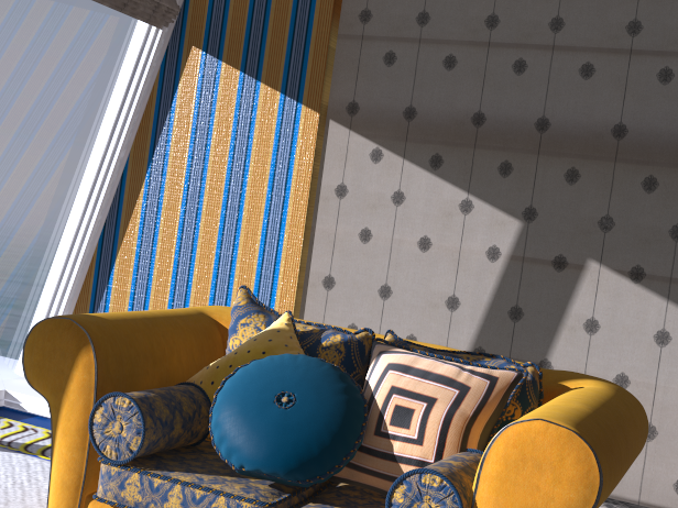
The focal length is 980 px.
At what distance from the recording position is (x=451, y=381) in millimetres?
3001

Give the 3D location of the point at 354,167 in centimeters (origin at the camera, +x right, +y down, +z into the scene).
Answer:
(8, -44, 498)

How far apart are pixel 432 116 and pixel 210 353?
1856 millimetres

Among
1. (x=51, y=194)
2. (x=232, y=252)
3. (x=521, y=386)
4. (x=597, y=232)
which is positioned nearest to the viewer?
(x=521, y=386)

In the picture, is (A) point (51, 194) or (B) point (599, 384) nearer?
(B) point (599, 384)

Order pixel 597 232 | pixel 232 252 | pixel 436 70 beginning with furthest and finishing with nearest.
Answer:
pixel 232 252
pixel 436 70
pixel 597 232

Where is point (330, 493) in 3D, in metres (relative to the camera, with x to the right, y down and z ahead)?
(-0.03, 0.74, 3.02)

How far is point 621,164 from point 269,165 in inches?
69.8

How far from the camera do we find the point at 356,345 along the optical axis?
3303mm

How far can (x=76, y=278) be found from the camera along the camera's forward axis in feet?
18.0

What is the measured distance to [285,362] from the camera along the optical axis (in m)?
3.01

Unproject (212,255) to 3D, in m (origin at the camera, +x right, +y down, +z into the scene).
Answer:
(-0.68, 0.01, 5.25)

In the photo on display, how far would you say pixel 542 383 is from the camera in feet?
10.7

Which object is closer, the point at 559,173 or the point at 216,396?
the point at 216,396

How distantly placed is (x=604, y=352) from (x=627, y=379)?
6.1 inches

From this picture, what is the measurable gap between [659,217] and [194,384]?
91.7 inches

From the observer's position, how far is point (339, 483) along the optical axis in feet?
10.3

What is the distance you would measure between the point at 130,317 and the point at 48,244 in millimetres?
27616

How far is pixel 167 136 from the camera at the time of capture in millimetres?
5366

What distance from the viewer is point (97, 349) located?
3.03 m

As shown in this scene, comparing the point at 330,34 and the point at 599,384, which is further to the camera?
the point at 330,34

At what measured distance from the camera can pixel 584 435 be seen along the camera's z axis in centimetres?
244

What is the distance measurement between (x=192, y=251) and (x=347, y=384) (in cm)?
249
